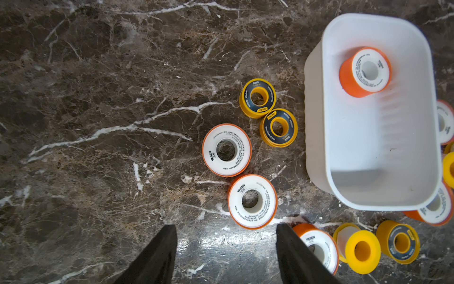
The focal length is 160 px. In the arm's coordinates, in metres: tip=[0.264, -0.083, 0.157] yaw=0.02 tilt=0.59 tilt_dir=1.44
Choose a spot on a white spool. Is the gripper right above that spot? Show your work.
White spool: pixel (224, 132)
Spot straight below the gripper: (215, 188)
Error right in the image ≈ 0.012 m
Error up in the image ≈ 0.078 m
Image right, in the arm's axes = (cos(yaw), sin(yaw)) = (cos(0.02), sin(0.02)) = (1.000, 0.020)
Image up, in the arm's axes = (-sin(yaw), cos(yaw)) = (-0.020, 1.000)
Move = error right × image right + error up × image up = 0.012 × (1.000, 0.020) + 0.078 × (-0.020, 1.000) = (0.010, 0.078) m
Goal = tip + move = (0.264, -0.083) + (0.010, 0.078) = (0.274, -0.005) m
Distance to move = √(0.010² + 0.078²) = 0.079 m
Lined up (within 0.02 m)? 0.079 ≥ 0.02, so no
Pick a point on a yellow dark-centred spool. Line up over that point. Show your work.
Yellow dark-centred spool: pixel (398, 237)
Spot straight below the gripper: (215, 188)
Error right in the image ≈ 0.293 m
Error up in the image ≈ -0.075 m
Image right, in the arm's axes = (cos(yaw), sin(yaw)) = (cos(0.02), sin(0.02)) = (1.000, 0.020)
Image up, in the arm's axes = (-sin(yaw), cos(yaw)) = (-0.020, 1.000)
Move = error right × image right + error up × image up = 0.293 × (1.000, 0.020) + (-0.075) × (-0.020, 1.000) = (0.294, -0.069) m
Goal = tip + move = (0.264, -0.083) + (0.294, -0.069) = (0.558, -0.152) m
Distance to move = √(0.294² + (-0.069)²) = 0.302 m
Already lined up (within 0.02 m)? 0.302 ≥ 0.02, so no
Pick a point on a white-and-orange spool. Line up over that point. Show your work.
White-and-orange spool: pixel (312, 236)
Spot straight below the gripper: (215, 188)
Error right in the image ≈ 0.140 m
Error up in the image ≈ -0.062 m
Image right, in the arm's axes = (cos(yaw), sin(yaw)) = (cos(0.02), sin(0.02)) = (1.000, 0.020)
Image up, in the arm's axes = (-sin(yaw), cos(yaw)) = (-0.020, 1.000)
Move = error right × image right + error up × image up = 0.140 × (1.000, 0.020) + (-0.062) × (-0.020, 1.000) = (0.141, -0.059) m
Goal = tip + move = (0.264, -0.083) + (0.141, -0.059) = (0.405, -0.142) m
Distance to move = √(0.141² + (-0.059)²) = 0.153 m
Already lined up (within 0.02 m)? 0.153 ≥ 0.02, so no
